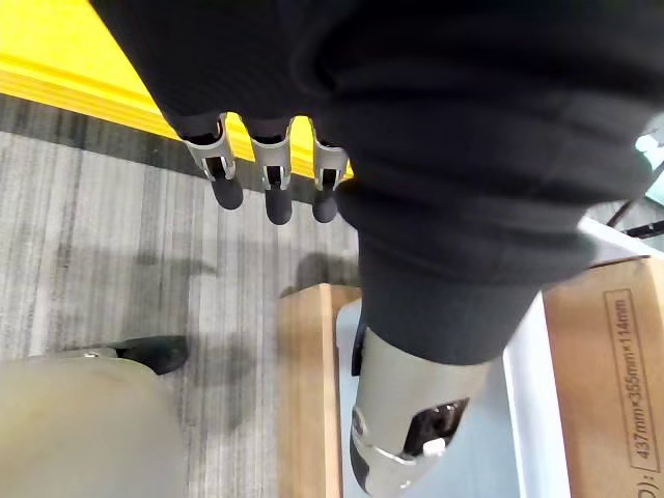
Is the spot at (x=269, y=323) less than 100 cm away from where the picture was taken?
yes
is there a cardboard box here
yes
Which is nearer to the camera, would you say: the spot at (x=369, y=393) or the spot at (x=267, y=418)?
the spot at (x=369, y=393)
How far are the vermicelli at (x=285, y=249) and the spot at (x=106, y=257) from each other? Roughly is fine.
no vermicelli in this image
